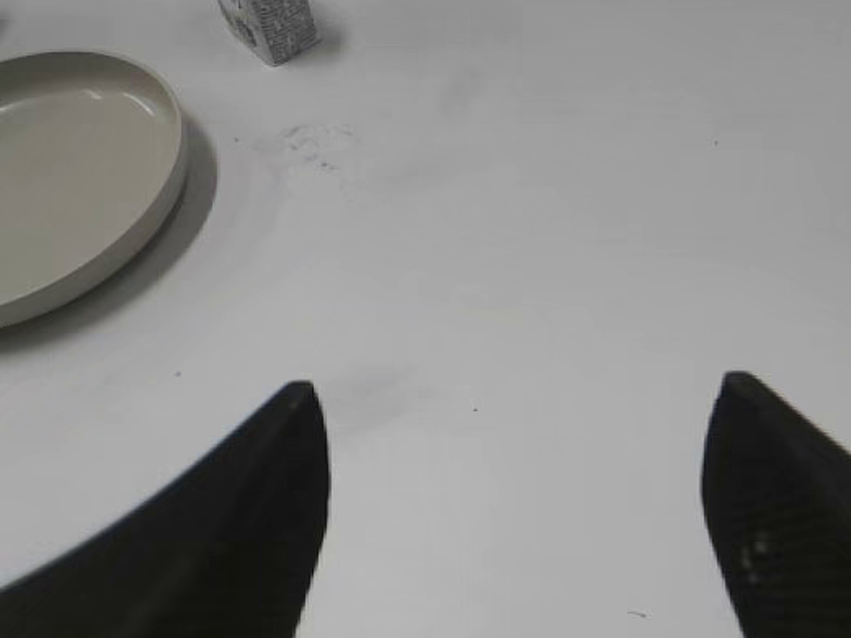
Does reaching the plate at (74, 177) mean moving the hand left or right?
Left
How far ahead of your fingertips is the plate, counting only the way the gripper faces? A rough figure will do.
36 cm
